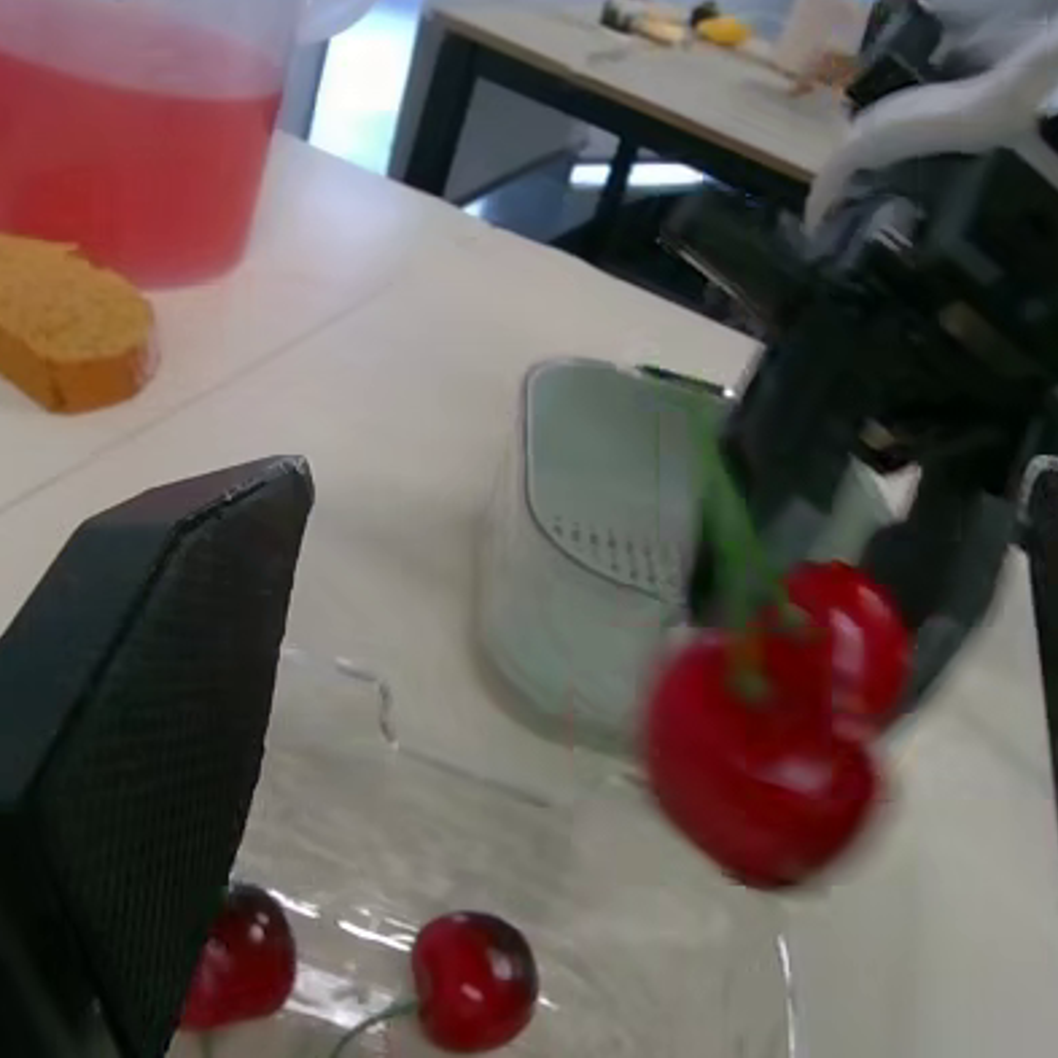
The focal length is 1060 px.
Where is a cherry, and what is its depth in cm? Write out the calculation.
Location: (768, 776)
Opposite edges: (710, 632), (806, 878)
Span in the image = sqrt((806 - 710)^2 + (878 - 632)^2) = 264 px
Actual span: about 3.2 cm
Depth = focal length * actual span / span in the image = 1060 * 3.2 / 264 = 12.8 cm
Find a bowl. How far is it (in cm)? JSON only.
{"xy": [372, 835], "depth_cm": 30.2}
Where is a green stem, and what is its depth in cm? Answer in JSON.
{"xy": [402, 1005], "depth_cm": 26.3}
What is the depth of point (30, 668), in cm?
6.1
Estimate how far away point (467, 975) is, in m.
0.251
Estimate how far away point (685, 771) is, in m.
0.132
